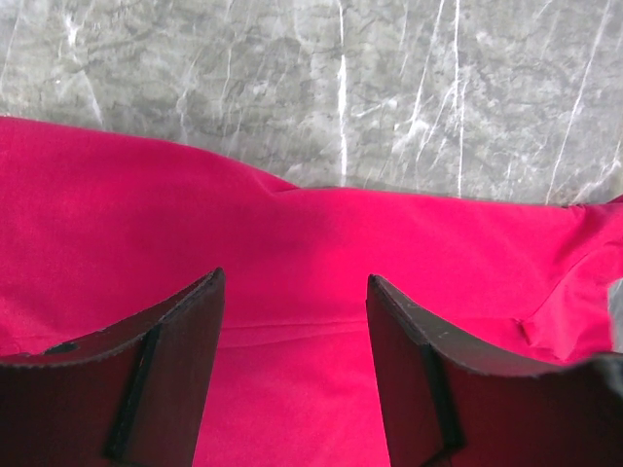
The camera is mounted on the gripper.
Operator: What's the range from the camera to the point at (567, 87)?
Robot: 34.1 cm.
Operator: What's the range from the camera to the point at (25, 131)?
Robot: 13.7 cm.
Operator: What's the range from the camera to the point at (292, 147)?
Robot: 20.5 cm.
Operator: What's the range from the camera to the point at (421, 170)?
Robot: 26.2 cm.
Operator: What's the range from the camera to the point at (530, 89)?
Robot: 31.1 cm.
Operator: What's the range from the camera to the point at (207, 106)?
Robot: 17.8 cm.
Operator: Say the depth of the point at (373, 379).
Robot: 27.0 cm.
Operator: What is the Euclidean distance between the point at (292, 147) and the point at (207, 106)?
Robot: 4.9 cm.
